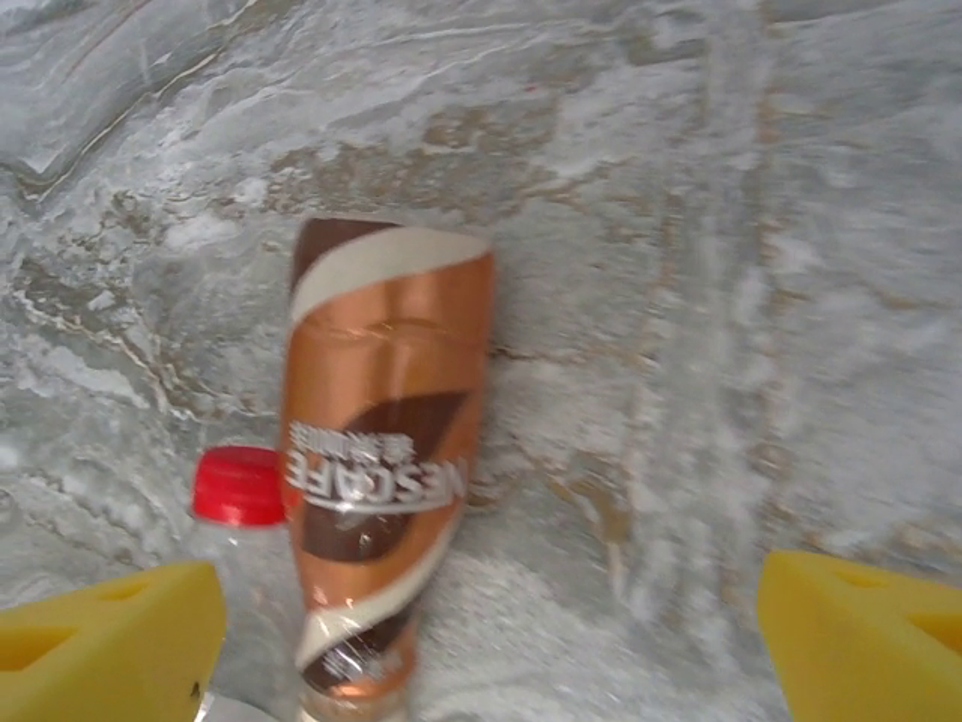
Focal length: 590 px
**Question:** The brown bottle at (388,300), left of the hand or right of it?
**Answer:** left

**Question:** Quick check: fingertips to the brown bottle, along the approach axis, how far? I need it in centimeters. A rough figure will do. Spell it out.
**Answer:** seven centimetres

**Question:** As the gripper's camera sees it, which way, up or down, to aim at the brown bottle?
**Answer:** up

